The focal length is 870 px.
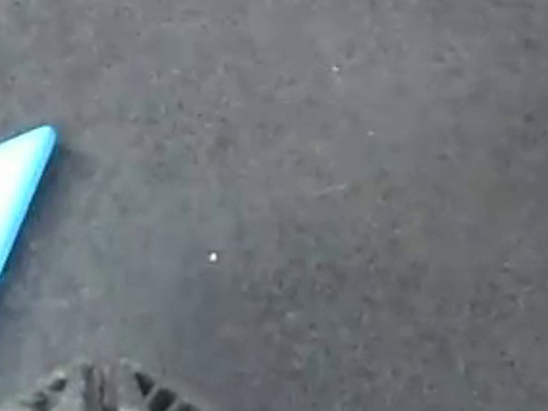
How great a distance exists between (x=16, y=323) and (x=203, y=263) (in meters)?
0.03

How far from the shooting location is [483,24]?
0.526 feet

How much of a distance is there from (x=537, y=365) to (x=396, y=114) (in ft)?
0.16

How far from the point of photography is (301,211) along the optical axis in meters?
0.15

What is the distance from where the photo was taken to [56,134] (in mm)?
150

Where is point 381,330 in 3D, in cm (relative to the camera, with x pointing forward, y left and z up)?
(15.0, -1.8, -2.1)

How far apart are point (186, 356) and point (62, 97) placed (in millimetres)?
50

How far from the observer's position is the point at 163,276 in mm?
148

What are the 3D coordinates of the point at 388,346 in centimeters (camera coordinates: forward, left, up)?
(15.0, -1.9, -2.4)

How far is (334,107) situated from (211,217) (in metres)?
0.03

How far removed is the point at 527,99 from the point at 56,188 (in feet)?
0.27

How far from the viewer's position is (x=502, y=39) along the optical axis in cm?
16.0

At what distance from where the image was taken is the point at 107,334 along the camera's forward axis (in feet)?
0.48

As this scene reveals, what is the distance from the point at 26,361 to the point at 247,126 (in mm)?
56

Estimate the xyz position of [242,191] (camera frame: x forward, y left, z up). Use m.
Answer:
(0.152, 0.005, 0.002)

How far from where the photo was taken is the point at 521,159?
0.16 meters

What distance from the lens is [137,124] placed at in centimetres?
15.2

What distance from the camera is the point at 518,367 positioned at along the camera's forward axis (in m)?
0.15
